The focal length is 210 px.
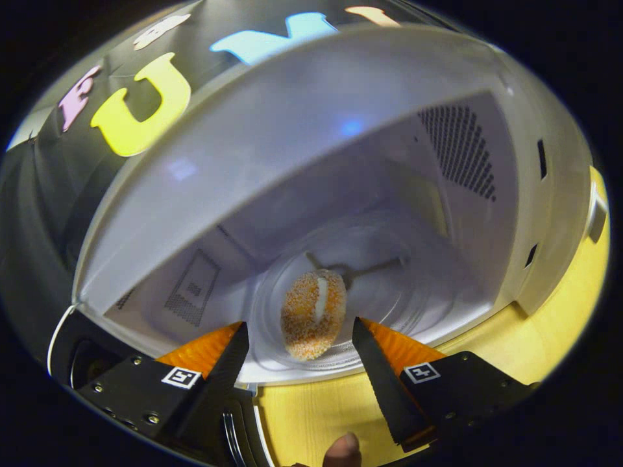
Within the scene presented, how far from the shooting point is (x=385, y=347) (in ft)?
0.32

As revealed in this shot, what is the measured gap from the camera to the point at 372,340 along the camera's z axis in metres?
0.11

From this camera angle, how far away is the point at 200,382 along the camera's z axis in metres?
0.06

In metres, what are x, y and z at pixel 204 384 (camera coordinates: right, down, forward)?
(-0.046, 0.077, 0.059)

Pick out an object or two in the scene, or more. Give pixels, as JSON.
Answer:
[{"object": "turntable", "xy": [400, 292]}]

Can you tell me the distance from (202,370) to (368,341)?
0.10 m

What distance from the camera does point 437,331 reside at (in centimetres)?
12.5

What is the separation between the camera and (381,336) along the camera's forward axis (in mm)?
111

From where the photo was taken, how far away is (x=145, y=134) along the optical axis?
332 mm

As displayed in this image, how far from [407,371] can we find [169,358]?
0.12 metres

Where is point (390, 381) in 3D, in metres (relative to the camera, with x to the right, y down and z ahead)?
(0.038, 0.076, 0.067)

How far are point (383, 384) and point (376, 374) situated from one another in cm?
1.4

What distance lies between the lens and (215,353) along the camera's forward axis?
90 millimetres

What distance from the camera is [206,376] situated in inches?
2.59
